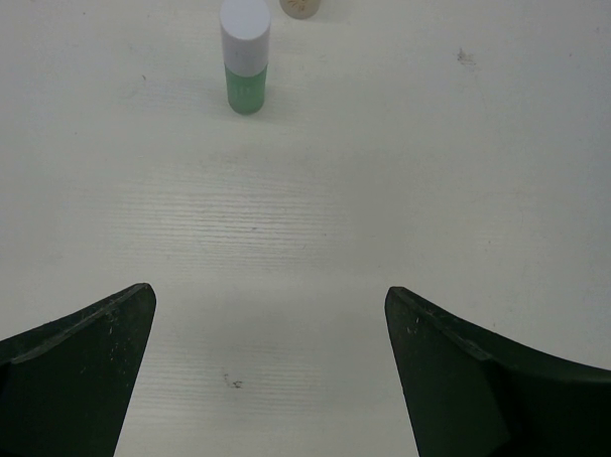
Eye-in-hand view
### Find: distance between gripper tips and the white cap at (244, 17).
167 millimetres, roughly.

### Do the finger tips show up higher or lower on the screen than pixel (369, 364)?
In the photo, the finger tips appear higher than pixel (369, 364).

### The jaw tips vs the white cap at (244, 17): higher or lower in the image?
In the image, the jaw tips appear lower than the white cap at (244, 17).

